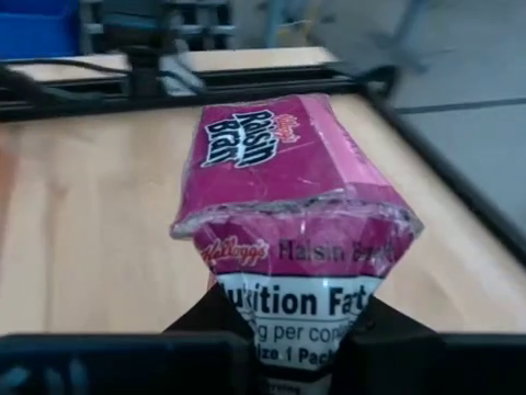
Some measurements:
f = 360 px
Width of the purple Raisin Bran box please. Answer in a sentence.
It's about 1.6 in across.

